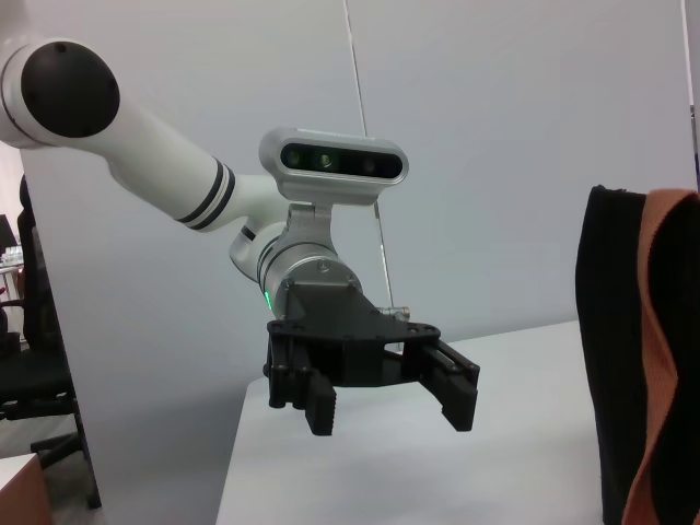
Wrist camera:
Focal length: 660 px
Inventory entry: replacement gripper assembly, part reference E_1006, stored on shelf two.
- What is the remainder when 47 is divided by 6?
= The remainder is 5.
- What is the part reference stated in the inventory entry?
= The part reference is E_1006.
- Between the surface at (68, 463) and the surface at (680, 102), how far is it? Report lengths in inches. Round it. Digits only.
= 64
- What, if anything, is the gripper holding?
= Nothing
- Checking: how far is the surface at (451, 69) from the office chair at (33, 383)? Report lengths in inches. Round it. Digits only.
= 42
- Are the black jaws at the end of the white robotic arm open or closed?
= The black jaws are open.
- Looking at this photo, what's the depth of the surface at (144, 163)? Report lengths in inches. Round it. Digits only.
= 18
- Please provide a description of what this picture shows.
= The picture shows a white robotic arm fitted with a silver camera and a black two-jawed gripper above a white surface, with a black and brown fabric-like object at the right and a dark office chair in the background at the left.
